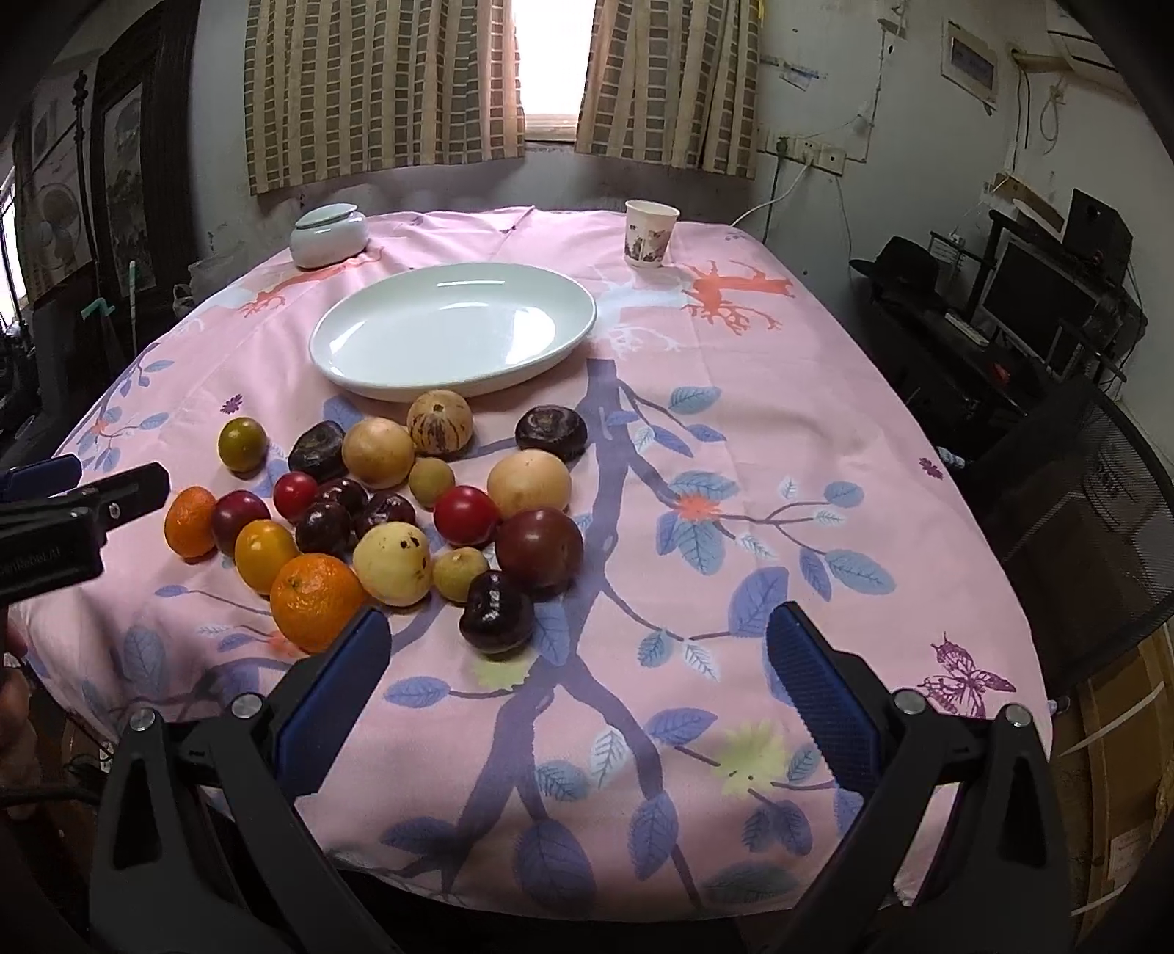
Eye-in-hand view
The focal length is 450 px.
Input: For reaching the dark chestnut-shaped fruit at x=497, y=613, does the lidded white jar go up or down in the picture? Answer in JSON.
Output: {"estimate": "down"}
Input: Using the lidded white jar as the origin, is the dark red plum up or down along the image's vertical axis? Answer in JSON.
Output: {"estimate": "down"}
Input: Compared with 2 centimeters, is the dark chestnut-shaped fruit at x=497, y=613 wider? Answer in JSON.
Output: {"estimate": true}
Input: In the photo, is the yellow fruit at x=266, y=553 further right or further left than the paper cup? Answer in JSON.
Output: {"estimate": "left"}
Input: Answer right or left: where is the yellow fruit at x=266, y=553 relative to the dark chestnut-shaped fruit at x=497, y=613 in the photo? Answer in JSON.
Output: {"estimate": "left"}
